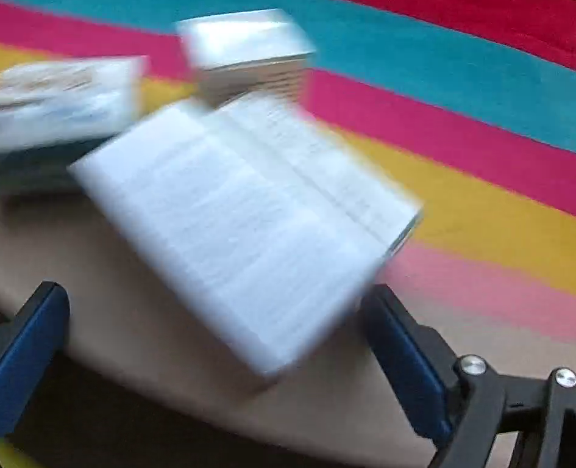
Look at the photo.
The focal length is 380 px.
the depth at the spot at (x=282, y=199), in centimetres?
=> Roughly 9.3 centimetres.
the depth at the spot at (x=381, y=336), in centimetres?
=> Roughly 10.0 centimetres.
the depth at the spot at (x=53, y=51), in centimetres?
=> Roughly 15.3 centimetres.
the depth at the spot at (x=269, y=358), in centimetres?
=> Roughly 7.3 centimetres.
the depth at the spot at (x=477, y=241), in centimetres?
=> Roughly 12.9 centimetres.
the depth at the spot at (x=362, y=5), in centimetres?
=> Roughly 19.8 centimetres.
